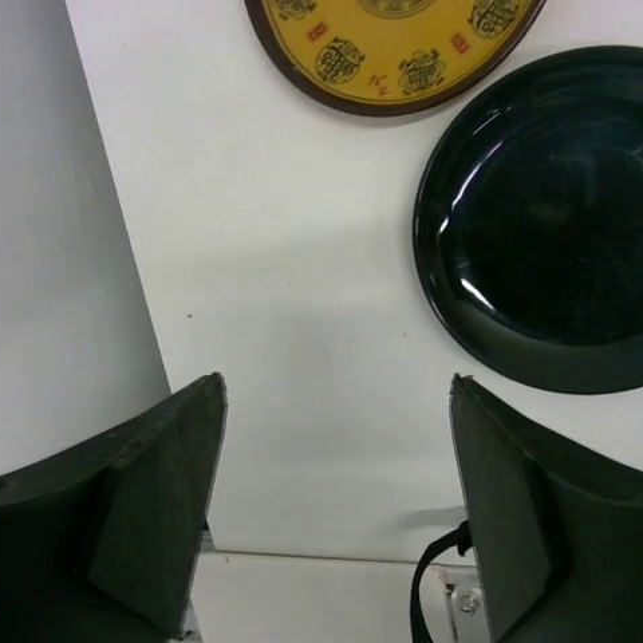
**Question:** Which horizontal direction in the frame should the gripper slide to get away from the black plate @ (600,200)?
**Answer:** left

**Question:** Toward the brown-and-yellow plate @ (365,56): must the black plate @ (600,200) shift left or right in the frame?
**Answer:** left

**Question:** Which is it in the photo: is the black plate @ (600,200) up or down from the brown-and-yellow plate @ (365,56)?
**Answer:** down

